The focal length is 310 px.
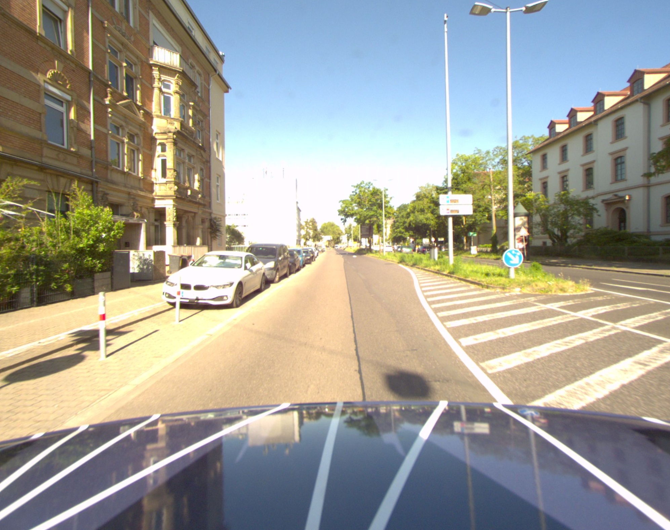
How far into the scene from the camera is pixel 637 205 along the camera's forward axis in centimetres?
2536

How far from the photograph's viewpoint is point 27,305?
7.48 meters

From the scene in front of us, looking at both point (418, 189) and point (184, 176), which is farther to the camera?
point (418, 189)

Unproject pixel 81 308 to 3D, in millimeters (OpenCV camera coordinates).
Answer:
(-6550, 1110, 8129)

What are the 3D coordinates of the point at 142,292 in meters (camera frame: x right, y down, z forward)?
(-6.57, 0.93, 10.64)

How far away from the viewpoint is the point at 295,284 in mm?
13831

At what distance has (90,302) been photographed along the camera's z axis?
8922 millimetres

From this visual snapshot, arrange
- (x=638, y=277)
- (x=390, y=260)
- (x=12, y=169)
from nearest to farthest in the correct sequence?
1. (x=12, y=169)
2. (x=638, y=277)
3. (x=390, y=260)

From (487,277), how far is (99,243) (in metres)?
12.9

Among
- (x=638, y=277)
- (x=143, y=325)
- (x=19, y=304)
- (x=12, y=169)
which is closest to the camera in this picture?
(x=143, y=325)

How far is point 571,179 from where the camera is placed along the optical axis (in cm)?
3340

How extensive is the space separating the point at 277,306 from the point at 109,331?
3904 millimetres

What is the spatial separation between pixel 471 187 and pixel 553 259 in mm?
11443

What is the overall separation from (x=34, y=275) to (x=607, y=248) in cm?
3262

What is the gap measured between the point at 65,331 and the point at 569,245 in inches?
1431

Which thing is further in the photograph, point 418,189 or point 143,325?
point 418,189

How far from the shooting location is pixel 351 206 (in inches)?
1816

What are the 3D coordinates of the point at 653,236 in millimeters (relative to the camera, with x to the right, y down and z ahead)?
(26292, -2341, 24676)

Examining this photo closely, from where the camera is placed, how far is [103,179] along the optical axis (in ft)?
44.9

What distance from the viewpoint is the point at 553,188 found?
3631 cm

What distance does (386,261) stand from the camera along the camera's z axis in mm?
27456

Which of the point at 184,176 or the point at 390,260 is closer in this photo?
the point at 184,176

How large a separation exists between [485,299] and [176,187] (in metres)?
16.9
